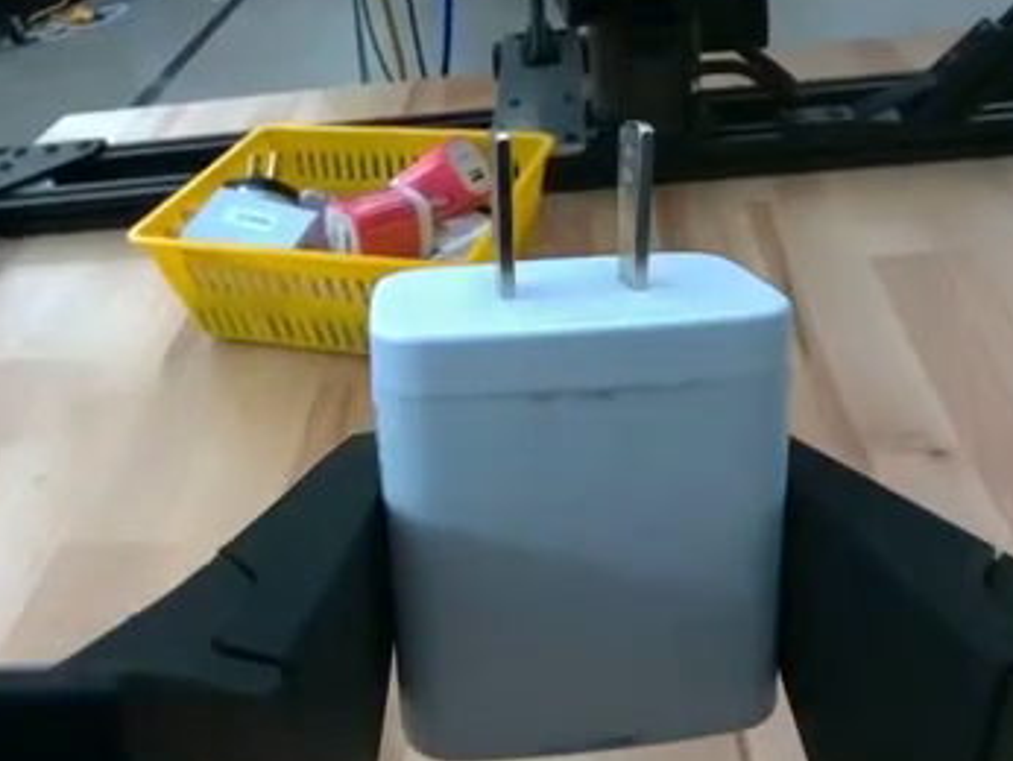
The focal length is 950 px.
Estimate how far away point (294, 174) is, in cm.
46.5
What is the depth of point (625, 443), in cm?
8.2
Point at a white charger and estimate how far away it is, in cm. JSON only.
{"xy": [581, 384], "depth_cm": 8.1}
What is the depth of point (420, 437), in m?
0.08
